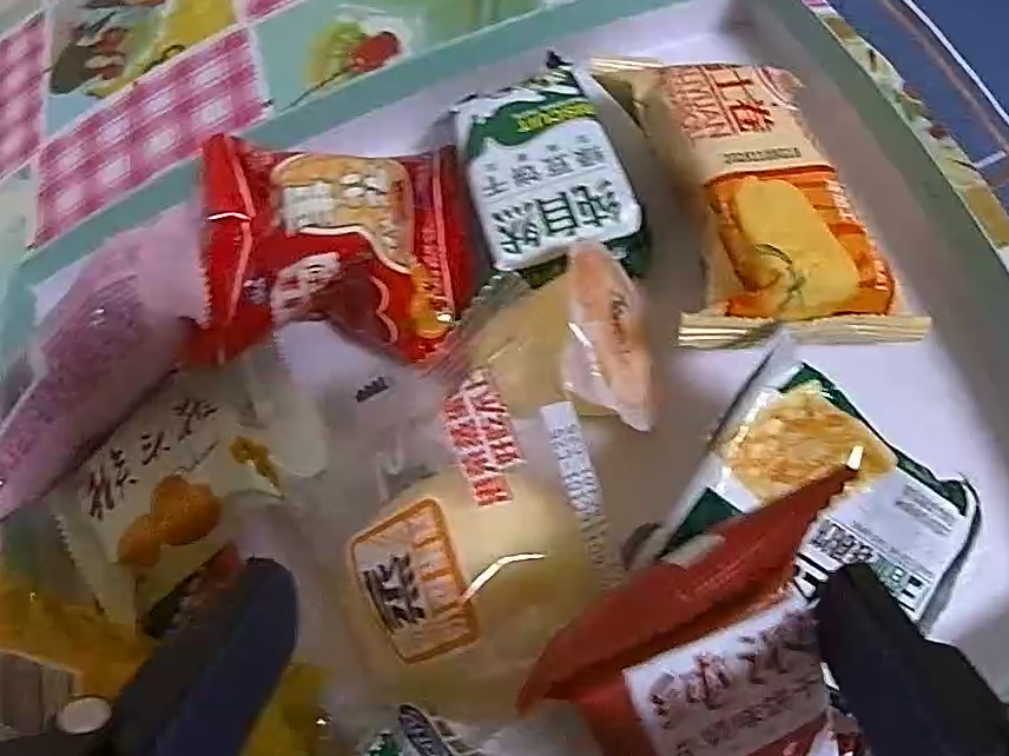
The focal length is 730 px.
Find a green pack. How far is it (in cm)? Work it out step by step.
Position in the image: (551, 196)
Opposite edges: (470, 201), (617, 149)
Apparent size = √((617 - 470)² + (201 - 149)²) = 156 px
Actual size ≈ 4.3 cm
Distance from the camera = focal length · actual size / apparent size = 730 · 4.3 / 156 = 20.1 cm
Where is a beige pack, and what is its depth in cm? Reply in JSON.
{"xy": [162, 490], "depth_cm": 16.8}
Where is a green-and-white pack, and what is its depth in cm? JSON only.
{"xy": [881, 514], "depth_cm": 13.2}
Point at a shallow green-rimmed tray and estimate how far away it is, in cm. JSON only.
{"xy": [987, 254], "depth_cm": 16.5}
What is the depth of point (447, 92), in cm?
22.9
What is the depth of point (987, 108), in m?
0.21
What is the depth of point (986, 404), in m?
0.17
